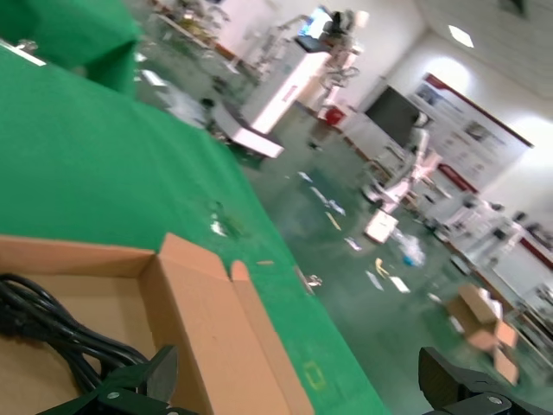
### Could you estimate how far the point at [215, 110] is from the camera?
approximately 124.9 in

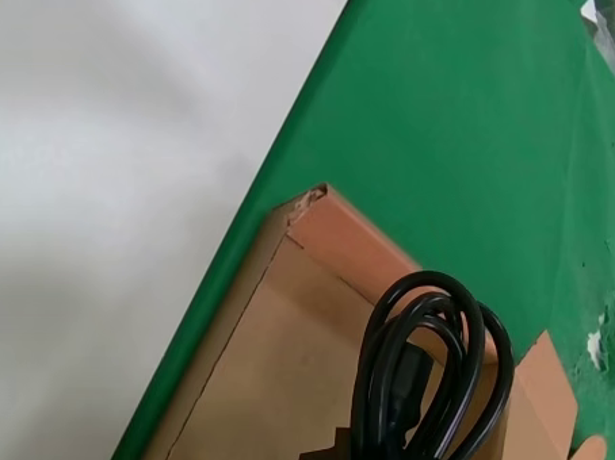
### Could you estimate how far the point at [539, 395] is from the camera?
approximately 14.4 in

